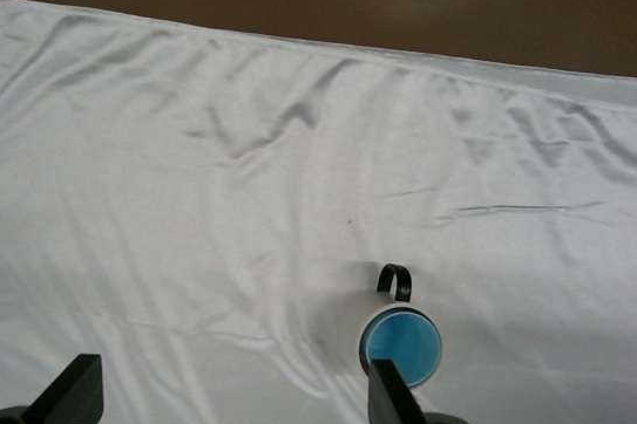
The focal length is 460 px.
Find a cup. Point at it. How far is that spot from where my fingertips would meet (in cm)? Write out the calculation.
Where the fingertips would meet: pixel (236, 379), depth ≈ 16.4 cm
Cup: pixel (406, 343), depth ≈ 52.2 cm
Forward = object depth − fingertip depth = 52.2 − 16.4 = 35.8 cm
Right of the fingertips ≈ 17.3 cm
Down from the fingertips ≈ 9.5 cm
Distance = √(forward² + right² + down²) = √(35.8² + 17.3² + 9.5²) = 40.9 cm
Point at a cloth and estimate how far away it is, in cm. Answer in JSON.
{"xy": [184, 190], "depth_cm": 52.1}
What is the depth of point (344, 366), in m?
0.539
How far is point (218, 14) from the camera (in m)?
0.520
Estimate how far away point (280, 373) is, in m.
0.535
